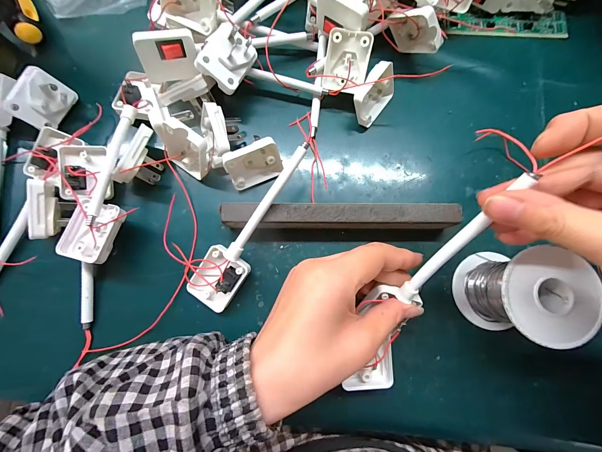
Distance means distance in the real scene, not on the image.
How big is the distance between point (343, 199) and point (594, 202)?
16.3cm

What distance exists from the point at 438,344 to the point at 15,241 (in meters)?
0.38

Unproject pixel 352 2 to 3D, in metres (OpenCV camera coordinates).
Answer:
(0.043, -0.187, 0.233)

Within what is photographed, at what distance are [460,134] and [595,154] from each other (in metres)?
0.14

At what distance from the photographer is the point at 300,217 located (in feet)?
0.75

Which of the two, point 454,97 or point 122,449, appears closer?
point 122,449

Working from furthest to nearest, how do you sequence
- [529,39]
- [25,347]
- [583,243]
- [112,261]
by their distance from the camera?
[25,347], [529,39], [112,261], [583,243]

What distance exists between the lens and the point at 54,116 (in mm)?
261

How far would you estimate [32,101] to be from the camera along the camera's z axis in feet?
0.80

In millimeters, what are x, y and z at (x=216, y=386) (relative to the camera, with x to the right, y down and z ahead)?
(-49, 93, 162)

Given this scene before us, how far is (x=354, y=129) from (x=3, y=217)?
343 mm

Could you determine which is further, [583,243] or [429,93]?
[429,93]

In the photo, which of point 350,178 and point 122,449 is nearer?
point 122,449

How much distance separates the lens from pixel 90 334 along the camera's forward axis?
0.24 meters

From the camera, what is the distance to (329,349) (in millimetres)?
158

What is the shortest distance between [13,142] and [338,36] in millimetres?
327

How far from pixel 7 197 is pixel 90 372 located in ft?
0.66

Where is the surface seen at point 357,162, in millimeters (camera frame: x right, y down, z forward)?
(55, -61, 269)

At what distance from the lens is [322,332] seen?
0.514 feet

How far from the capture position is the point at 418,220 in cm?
22.9

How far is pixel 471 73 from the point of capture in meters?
0.29

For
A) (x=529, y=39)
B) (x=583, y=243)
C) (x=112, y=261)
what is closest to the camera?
(x=583, y=243)

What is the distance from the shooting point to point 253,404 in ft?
0.51
